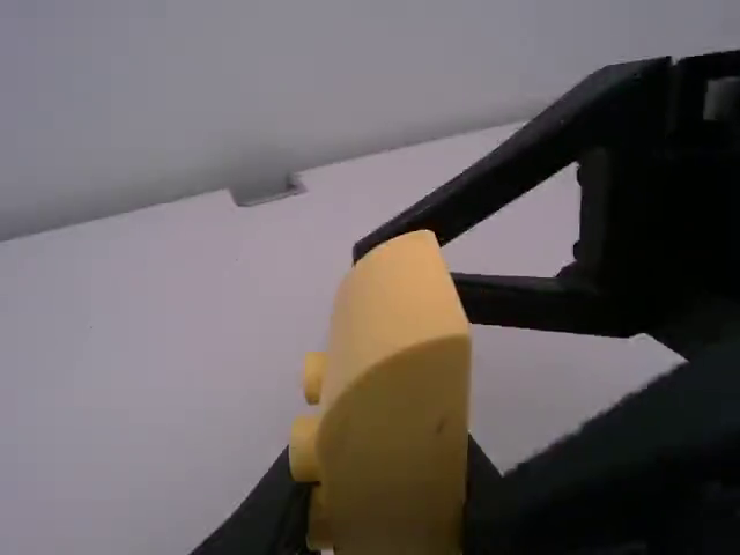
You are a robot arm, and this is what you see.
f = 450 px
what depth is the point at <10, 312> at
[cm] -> About 32.0 cm
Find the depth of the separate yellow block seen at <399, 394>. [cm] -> About 5.6 cm
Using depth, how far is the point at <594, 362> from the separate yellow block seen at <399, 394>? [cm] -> About 34.1 cm
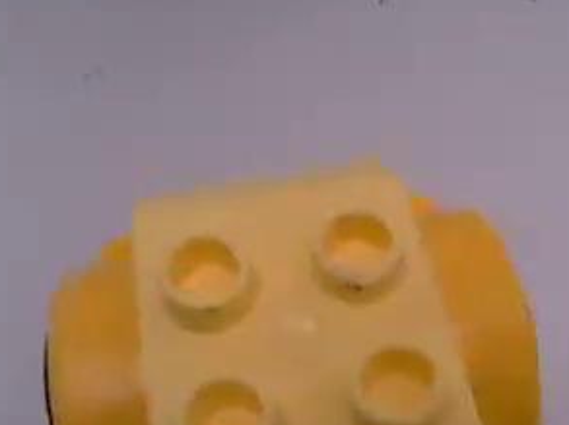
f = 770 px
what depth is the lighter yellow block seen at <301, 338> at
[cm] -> About 7.5 cm
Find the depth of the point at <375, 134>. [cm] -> About 14.4 cm
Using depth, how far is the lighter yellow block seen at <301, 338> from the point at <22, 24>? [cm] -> About 12.1 cm
